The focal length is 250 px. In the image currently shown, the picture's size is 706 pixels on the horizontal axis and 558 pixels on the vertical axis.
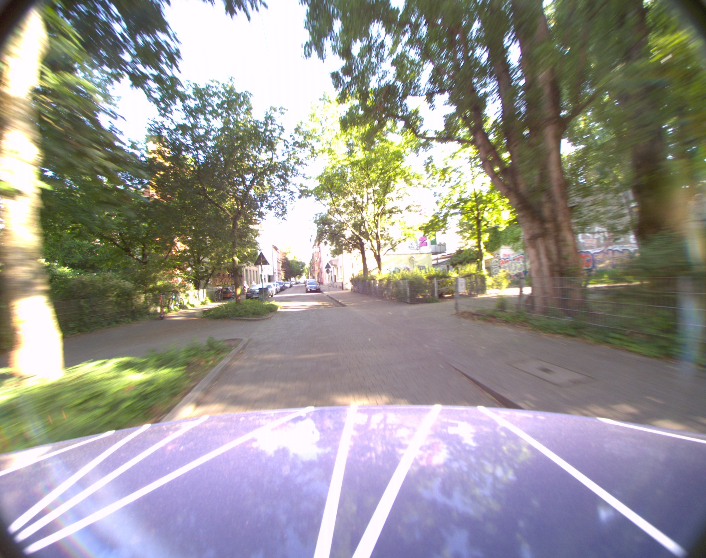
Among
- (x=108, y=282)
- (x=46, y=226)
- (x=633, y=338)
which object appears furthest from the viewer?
(x=46, y=226)

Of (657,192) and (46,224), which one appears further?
(46,224)

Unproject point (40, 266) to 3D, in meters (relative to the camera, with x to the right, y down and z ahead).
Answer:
(-9.24, -0.44, 7.29)

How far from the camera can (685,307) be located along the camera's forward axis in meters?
3.16

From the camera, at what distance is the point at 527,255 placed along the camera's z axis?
6.26 meters

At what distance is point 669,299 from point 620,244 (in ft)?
17.6

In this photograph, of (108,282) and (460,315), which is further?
(108,282)

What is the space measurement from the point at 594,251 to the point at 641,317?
83.5 ft

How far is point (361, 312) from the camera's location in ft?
37.1

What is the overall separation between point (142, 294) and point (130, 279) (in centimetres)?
400

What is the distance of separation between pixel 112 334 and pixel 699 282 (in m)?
14.3

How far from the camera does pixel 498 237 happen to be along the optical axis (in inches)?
799

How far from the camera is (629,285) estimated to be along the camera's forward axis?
3.78 m

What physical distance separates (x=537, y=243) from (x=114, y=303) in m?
14.7

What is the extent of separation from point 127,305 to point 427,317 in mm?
12577

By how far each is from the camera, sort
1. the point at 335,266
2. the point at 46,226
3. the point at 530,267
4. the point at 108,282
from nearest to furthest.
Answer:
1. the point at 530,267
2. the point at 108,282
3. the point at 46,226
4. the point at 335,266

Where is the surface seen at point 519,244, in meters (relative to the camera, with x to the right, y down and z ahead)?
(4.80, -1.07, 7.21)

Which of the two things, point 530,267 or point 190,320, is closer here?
point 530,267

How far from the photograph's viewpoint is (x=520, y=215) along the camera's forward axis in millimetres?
6192

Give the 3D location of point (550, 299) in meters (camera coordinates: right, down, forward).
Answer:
(4.67, 0.41, 5.89)

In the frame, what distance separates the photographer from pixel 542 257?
603cm

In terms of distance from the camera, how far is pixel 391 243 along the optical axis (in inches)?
1003

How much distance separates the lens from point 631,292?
12.0 feet
